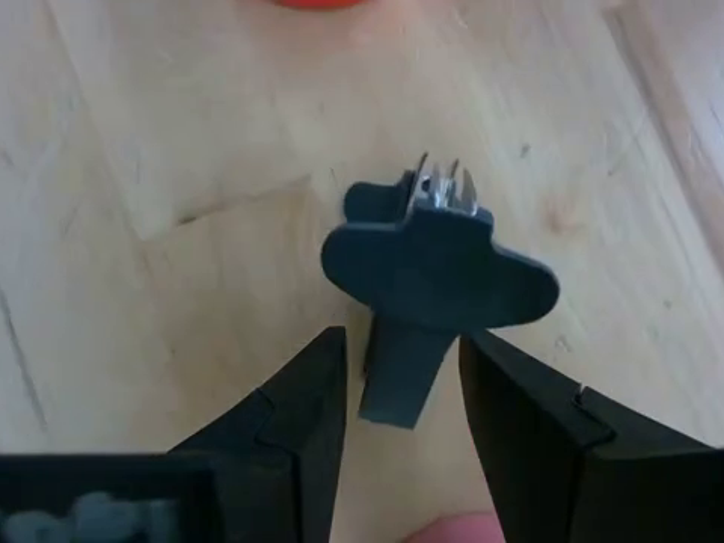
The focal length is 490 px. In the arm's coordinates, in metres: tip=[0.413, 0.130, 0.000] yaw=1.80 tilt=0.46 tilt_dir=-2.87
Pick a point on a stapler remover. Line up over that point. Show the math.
Stapler remover: at (435, 282)
Where the gripper would land: (416, 354)
Offset right in the image ~ 0.001 m
Offset up in the image ~ 0.014 m
Image right, in the arm's axes = (cos(yaw), sin(yaw)) = (cos(1.80), sin(1.80)) = (-0.227, 0.974)
Image up, in the arm's axes = (-sin(yaw), cos(yaw)) = (-0.974, -0.227)
Move = offset right * image right + offset up * image up = 0.001 * (-0.227, 0.974) + 0.014 * (-0.974, -0.227) = (-0.014, -0.002) m
Goal = tip + move = (0.413, 0.130) + (-0.014, -0.002) = (0.399, 0.128) m
Length of the move = sqrt((-0.014)**2 + (-0.002)**2) = 0.014 m
Lined up before the move (within 0.02 m)? 0.014 < 0.02, so yes
